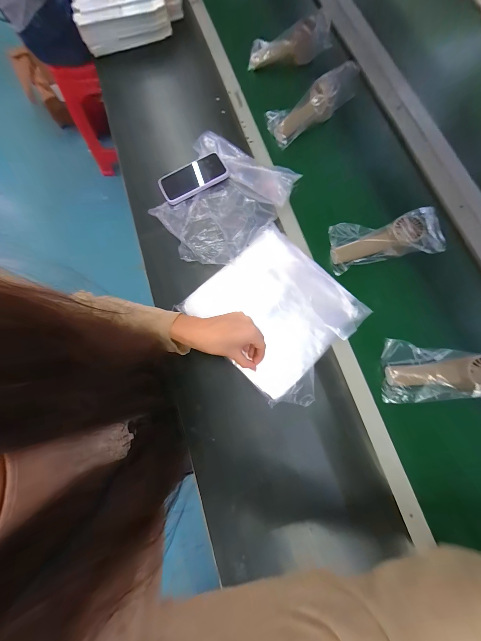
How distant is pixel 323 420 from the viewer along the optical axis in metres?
0.457

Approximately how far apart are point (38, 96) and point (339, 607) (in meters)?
2.182

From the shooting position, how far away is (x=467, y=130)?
1.039 m

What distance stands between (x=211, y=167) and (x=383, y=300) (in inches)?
18.88

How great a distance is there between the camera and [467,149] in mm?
1054

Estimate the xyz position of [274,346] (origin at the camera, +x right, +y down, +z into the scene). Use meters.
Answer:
(0.063, 0.047, 0.426)

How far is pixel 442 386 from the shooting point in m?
0.377

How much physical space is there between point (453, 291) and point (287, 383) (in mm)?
369

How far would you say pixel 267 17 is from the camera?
2.646ft

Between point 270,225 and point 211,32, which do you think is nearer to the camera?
point 270,225

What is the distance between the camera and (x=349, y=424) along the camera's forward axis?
43.7cm

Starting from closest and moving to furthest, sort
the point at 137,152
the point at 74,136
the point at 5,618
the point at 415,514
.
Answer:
the point at 5,618 → the point at 415,514 → the point at 137,152 → the point at 74,136

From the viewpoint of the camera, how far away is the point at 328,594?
9.79 inches

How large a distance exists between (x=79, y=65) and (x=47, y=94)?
20.03 inches

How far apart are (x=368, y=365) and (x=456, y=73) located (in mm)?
1368

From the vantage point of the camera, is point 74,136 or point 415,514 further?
point 74,136

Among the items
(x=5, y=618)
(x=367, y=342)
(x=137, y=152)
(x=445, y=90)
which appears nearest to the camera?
(x=5, y=618)

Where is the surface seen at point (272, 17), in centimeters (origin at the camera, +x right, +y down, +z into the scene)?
(11.2, -106.0, 81.2)

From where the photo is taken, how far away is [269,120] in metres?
0.550

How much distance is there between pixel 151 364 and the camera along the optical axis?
0.326 meters

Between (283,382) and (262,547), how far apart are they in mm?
261

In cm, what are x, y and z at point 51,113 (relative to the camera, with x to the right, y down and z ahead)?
(-105.4, -115.7, 129.5)

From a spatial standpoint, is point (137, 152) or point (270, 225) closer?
point (270, 225)
